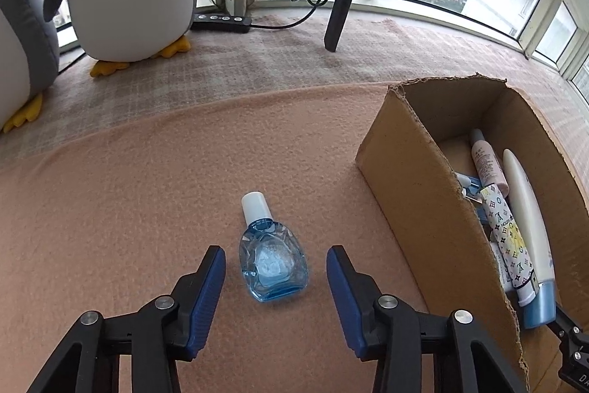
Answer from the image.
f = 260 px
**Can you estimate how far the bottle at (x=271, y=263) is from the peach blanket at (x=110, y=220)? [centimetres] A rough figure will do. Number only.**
10

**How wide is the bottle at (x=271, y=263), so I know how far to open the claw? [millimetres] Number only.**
28

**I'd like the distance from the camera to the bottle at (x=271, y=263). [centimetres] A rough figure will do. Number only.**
12

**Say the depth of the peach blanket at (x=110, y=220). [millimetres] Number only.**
131

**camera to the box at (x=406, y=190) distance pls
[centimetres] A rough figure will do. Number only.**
12

